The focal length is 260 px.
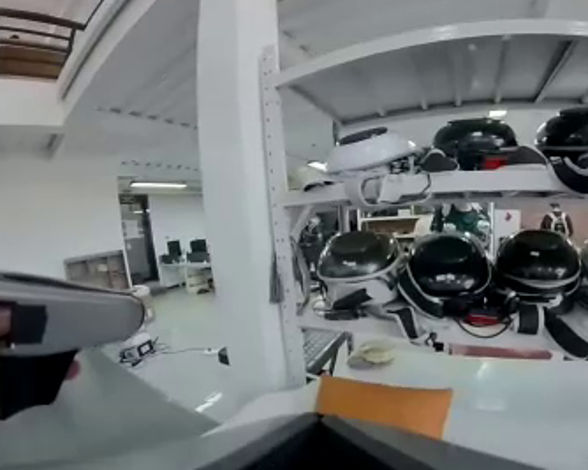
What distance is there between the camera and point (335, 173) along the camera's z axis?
83.0 centimetres

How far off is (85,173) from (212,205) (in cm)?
372.2

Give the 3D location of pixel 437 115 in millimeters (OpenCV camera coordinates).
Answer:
(630, -567, 1090)

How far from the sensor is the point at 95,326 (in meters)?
0.11

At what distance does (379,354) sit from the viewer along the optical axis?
3.706ft

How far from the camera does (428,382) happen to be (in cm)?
91.9

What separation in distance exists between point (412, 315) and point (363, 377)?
1.851 feet

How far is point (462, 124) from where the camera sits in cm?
71.8

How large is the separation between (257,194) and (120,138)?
364.0 cm

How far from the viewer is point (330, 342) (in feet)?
4.72

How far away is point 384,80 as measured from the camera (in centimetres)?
90.3

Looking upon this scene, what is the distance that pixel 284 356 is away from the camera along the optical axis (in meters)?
0.96

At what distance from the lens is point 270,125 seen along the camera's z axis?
0.91 m

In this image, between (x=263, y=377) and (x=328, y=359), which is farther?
(x=328, y=359)

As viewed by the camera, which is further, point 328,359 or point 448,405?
point 328,359

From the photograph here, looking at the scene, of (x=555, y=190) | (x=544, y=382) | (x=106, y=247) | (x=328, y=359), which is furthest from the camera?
(x=106, y=247)

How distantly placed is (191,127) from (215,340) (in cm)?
285.1

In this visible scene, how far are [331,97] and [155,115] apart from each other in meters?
2.81

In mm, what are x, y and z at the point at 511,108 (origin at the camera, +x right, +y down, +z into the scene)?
(900, -590, 905)

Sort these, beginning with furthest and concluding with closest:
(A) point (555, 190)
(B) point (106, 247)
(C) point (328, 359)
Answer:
(B) point (106, 247), (C) point (328, 359), (A) point (555, 190)

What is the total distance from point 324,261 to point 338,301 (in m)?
0.19

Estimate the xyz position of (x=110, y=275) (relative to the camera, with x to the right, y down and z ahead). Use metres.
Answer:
(-2.752, 0.504, 3.578)
